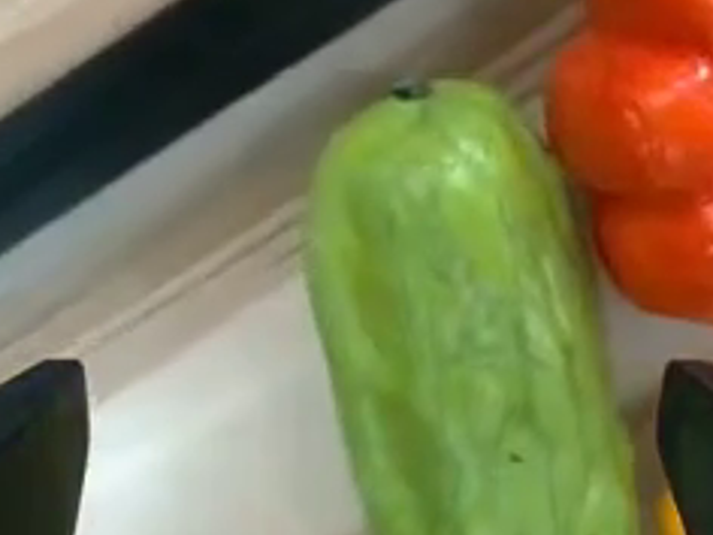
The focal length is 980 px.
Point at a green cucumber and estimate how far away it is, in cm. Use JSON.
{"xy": [454, 303], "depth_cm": 14.1}
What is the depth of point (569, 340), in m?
0.145
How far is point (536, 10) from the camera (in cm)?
17.5
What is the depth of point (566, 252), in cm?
14.5
